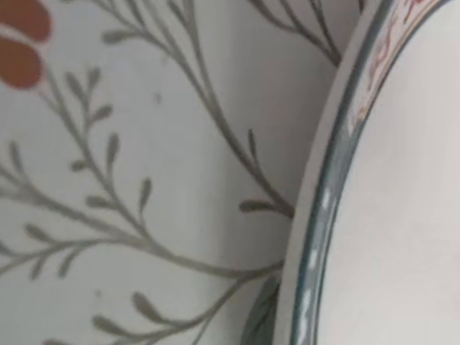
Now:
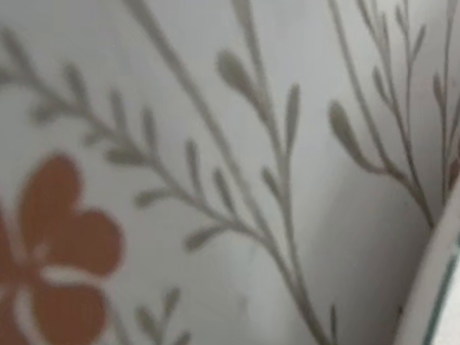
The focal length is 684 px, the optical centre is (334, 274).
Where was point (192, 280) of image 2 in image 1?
[110, 66]
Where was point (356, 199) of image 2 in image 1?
[266, 47]
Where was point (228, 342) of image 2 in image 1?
[147, 125]
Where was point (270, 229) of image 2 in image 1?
[179, 47]
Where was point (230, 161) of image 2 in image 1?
out of view
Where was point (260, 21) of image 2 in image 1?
out of view
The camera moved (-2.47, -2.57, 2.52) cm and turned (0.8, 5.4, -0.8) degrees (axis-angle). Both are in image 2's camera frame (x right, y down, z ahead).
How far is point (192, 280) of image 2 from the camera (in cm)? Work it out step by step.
In image 1: (110, 66)
Lens distortion: small, but non-square pixels can throw off triangulation
Depth ≈ 6.3 cm
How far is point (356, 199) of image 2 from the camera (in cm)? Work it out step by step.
In image 1: (266, 47)
Lens distortion: small, but non-square pixels can throw off triangulation
Depth ≈ 8.9 cm
